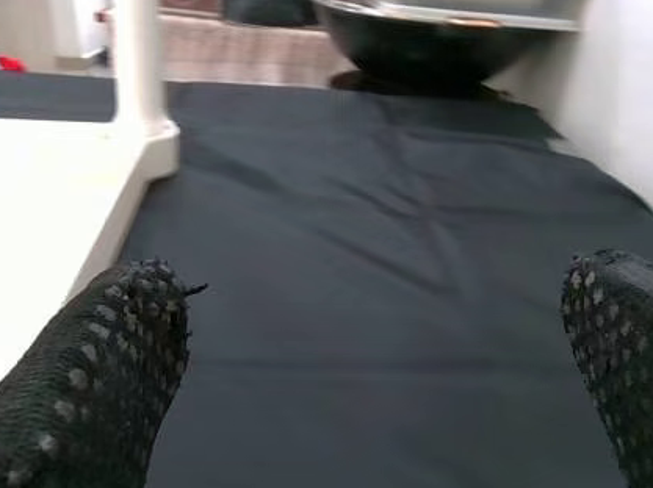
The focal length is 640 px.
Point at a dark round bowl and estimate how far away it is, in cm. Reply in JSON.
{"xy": [423, 55], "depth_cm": 86.9}
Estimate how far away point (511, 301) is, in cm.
40.3
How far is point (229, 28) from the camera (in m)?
1.17
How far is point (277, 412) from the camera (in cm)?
29.9
